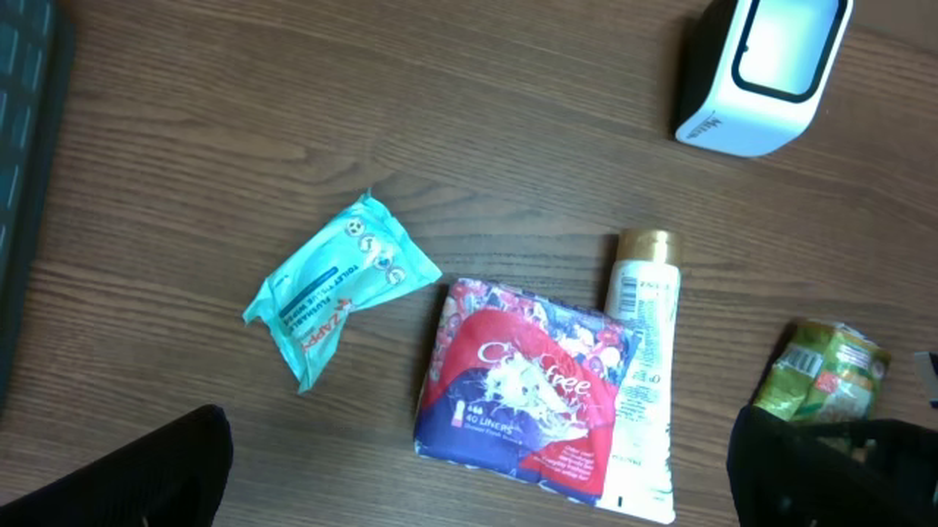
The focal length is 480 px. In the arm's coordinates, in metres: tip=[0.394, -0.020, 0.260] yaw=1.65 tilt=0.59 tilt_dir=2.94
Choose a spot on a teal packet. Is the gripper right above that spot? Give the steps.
Teal packet: at (359, 265)
Spot straight below the gripper: (402, 346)
Gap right in the picture ≈ -0.033 m
Gap up in the picture ≈ 0.058 m
Picture right, in the arm's axes = (cos(yaw), sin(yaw)) = (cos(1.65), sin(1.65)) = (-0.079, 0.997)
Picture up, in the arm's axes = (-sin(yaw), cos(yaw)) = (-0.997, -0.079)
Move = gap right · picture right + gap up · picture up = -0.033 · (-0.079, 0.997) + 0.058 · (-0.997, -0.079) = (-0.055, -0.037) m
Target = tip + move = (0.394, -0.020) + (-0.055, -0.037) = (0.339, -0.057) m
Distance to move = √((-0.055)² + (-0.037)²) = 0.066 m
Lined up (within 0.02 m)? 0.066 ≥ 0.02, so no
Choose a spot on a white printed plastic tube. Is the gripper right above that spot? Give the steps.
White printed plastic tube: at (647, 273)
Spot straight below the gripper: (402, 346)
Gap right in the picture ≈ 0.169 m
Gap up in the picture ≈ 0.056 m
Picture right, in the arm's axes = (cos(yaw), sin(yaw)) = (cos(1.65), sin(1.65)) = (-0.079, 0.997)
Picture up, in the arm's axes = (-sin(yaw), cos(yaw)) = (-0.997, -0.079)
Move = gap right · picture right + gap up · picture up = 0.169 · (-0.079, 0.997) + 0.056 · (-0.997, -0.079) = (-0.069, 0.164) m
Target = tip + move = (0.394, -0.020) + (-0.069, 0.164) = (0.325, 0.144) m
Distance to move = √((-0.069)² + 0.164²) = 0.178 m
Lined up (within 0.02 m)? 0.178 ≥ 0.02, so no
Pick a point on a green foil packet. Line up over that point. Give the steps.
Green foil packet: at (822, 385)
Spot straight below the gripper: (402, 346)
Gap right in the picture ≈ 0.315 m
Gap up in the picture ≈ -0.026 m
Picture right, in the arm's axes = (cos(yaw), sin(yaw)) = (cos(1.65), sin(1.65)) = (-0.079, 0.997)
Picture up, in the arm's axes = (-sin(yaw), cos(yaw)) = (-0.997, -0.079)
Move = gap right · picture right + gap up · picture up = 0.315 · (-0.079, 0.997) + (-0.026) · (-0.997, -0.079) = (0.001, 0.316) m
Target = tip + move = (0.394, -0.020) + (0.001, 0.316) = (0.395, 0.296) m
Distance to move = √(0.001² + 0.316²) = 0.316 m
Already lined up (within 0.02 m)? 0.316 ≥ 0.02, so no
